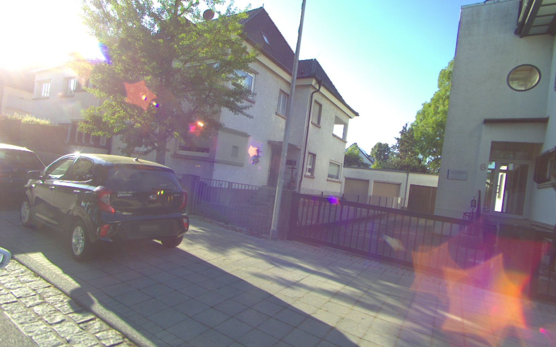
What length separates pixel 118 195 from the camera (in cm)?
393

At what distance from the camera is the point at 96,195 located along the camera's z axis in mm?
3871

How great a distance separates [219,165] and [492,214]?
37.1 ft

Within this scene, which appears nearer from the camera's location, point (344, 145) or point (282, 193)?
point (282, 193)

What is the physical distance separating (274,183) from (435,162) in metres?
35.2

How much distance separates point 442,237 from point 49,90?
88.7ft

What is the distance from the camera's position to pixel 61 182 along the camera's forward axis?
464 centimetres

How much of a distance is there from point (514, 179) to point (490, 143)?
5186mm

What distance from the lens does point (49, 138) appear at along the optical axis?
647 inches

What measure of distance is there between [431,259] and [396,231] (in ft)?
12.8

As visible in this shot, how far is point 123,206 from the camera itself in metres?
3.97

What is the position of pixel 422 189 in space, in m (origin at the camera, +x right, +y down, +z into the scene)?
(11.36, 0.66, 22.67)

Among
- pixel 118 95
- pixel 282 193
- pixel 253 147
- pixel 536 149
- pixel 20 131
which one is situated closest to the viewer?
pixel 282 193

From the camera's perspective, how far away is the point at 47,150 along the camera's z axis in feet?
53.7

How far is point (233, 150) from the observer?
1348cm

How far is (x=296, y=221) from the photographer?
691cm

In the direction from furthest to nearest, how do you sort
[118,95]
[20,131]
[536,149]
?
[20,131] → [536,149] → [118,95]

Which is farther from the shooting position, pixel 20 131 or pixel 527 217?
pixel 20 131

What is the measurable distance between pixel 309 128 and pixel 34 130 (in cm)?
1545

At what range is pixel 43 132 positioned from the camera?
16258mm

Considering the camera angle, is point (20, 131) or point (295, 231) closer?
point (295, 231)

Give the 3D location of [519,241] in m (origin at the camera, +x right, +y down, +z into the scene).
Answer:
(3.90, 0.94, 4.64)

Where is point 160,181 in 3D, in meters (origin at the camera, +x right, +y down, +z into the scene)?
(-1.89, 0.00, 4.55)
